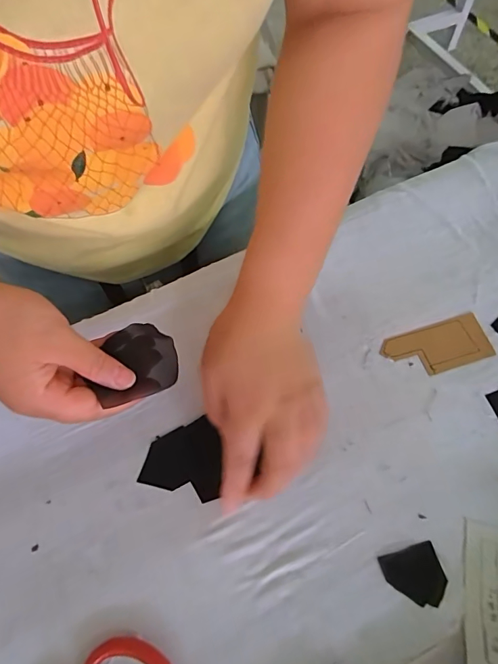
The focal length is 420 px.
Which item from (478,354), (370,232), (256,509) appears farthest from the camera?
(370,232)

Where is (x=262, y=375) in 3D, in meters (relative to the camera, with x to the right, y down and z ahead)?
(0.009, 0.027, 0.262)

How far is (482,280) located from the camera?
0.371 metres

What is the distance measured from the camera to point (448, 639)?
0.854ft

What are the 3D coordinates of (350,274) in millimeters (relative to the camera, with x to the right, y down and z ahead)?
(90, -51, 370)

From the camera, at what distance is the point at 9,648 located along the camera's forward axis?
0.265m

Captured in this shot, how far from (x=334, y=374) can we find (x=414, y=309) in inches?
3.70

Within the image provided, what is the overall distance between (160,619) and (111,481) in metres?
0.095

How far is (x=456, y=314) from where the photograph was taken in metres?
0.361

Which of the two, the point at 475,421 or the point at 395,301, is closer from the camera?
the point at 475,421

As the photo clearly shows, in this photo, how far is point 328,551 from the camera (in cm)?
28.4

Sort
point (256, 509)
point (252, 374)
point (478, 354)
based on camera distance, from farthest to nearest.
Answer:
point (478, 354)
point (256, 509)
point (252, 374)

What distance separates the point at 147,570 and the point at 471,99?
47.84 inches

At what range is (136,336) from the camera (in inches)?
12.02

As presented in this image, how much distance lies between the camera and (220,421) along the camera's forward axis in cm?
28.0

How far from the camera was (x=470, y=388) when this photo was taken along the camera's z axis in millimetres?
330

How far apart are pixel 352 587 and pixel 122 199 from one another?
304mm

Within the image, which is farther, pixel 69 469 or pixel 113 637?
pixel 69 469

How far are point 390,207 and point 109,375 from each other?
12.02 inches

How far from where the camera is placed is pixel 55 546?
0.956 feet

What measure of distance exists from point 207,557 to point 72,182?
0.836ft

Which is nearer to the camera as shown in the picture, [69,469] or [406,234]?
[69,469]

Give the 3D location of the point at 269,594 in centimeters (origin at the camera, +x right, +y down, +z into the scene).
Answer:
(1.4, 17.3, 27.6)
